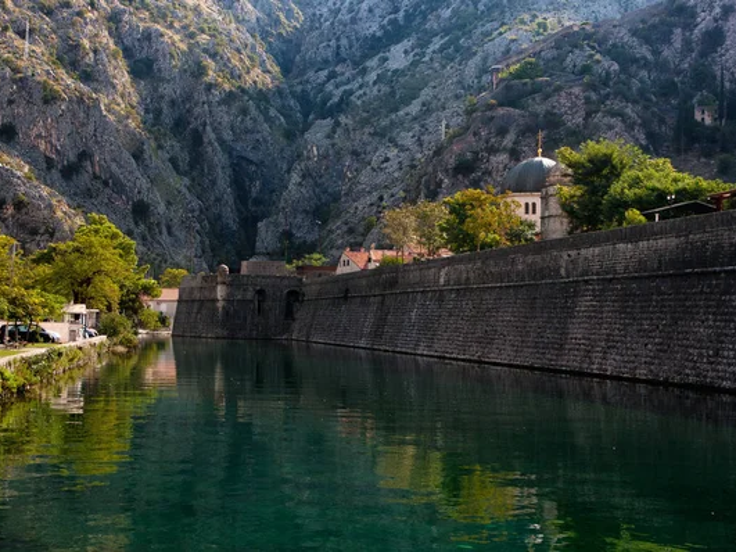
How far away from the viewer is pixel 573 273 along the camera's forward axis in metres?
44.2

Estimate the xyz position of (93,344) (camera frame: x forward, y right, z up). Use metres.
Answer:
(59.38, -16.95, -4.24)

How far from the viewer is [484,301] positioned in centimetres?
5331

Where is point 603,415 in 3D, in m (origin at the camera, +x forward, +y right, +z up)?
(27.82, 6.80, -4.02)

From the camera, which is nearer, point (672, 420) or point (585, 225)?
point (672, 420)

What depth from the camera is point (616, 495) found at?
57.8ft

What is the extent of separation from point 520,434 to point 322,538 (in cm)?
1120

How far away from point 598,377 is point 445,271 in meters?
22.0

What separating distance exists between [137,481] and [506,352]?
31.7 metres

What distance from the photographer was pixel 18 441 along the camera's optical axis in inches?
899

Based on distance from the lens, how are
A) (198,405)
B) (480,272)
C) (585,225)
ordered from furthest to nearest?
(585,225) → (480,272) → (198,405)

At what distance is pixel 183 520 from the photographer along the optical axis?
1567 cm

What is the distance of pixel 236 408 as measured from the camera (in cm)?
3148

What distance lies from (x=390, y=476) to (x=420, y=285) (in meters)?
45.2

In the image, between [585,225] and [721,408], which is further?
[585,225]

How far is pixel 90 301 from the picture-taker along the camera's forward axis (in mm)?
76827

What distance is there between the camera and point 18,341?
164ft

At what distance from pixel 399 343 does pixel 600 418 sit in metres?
38.1

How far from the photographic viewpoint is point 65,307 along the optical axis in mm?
66770

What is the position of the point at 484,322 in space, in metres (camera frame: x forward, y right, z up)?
(52.60, 6.36, -2.54)

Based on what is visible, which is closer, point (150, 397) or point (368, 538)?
point (368, 538)

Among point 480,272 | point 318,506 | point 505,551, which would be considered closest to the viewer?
point 505,551

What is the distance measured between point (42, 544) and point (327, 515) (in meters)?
4.64
